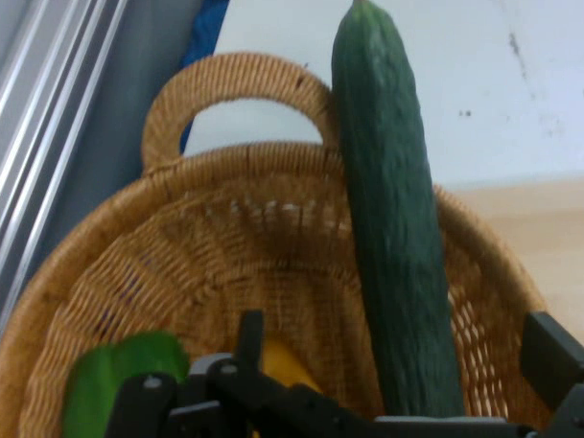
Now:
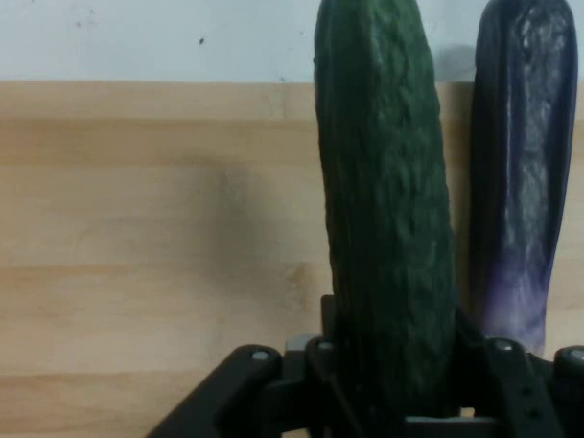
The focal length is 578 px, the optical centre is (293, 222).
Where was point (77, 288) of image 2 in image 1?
out of view
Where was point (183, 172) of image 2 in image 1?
out of view
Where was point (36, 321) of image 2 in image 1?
out of view
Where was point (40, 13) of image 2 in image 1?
[522, 129]
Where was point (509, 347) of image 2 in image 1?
on the gripper
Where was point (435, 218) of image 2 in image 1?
moved
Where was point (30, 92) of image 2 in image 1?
[561, 188]
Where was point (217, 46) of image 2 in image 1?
out of view
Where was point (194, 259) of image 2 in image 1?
out of view
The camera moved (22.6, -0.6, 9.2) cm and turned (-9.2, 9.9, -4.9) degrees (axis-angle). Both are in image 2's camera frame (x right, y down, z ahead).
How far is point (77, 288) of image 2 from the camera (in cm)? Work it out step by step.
In image 1: out of view, so can't triangulate
Depth ≈ 26.4 cm
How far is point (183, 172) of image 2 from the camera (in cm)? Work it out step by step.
In image 1: out of view, so can't triangulate
Depth ≈ 27.2 cm
